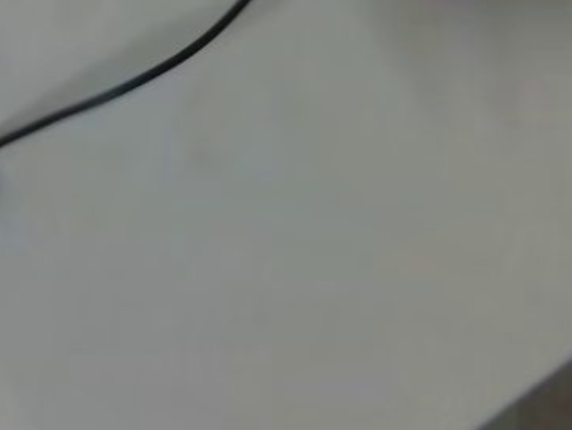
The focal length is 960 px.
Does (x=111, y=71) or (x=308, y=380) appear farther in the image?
(x=308, y=380)

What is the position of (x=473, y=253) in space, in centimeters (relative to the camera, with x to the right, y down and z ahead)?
(5.7, 1.2, 29.2)

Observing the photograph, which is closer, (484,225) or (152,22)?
(152,22)

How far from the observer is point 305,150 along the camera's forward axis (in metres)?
0.281

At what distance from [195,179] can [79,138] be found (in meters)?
0.036

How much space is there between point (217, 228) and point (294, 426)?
0.075 meters

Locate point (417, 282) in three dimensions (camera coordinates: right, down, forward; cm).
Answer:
(4.1, 2.1, 29.7)

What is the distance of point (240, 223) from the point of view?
291 millimetres

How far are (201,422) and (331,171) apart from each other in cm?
9.9

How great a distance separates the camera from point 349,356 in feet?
1.012

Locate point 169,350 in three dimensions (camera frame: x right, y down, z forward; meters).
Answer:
(-0.037, 0.043, 0.311)

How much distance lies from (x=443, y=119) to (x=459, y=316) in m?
0.065

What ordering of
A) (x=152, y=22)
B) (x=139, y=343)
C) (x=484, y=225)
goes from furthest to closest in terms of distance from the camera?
(x=139, y=343), (x=484, y=225), (x=152, y=22)

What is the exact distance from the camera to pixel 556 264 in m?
0.292

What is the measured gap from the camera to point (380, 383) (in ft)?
1.024

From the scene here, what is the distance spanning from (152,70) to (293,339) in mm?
97

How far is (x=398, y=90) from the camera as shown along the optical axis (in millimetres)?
272

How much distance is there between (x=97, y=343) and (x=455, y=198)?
0.123 meters

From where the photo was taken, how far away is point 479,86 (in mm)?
271

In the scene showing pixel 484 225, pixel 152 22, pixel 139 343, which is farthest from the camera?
pixel 139 343

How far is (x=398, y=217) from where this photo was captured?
0.946ft

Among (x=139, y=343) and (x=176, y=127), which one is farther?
(x=139, y=343)

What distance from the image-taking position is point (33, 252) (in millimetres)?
298
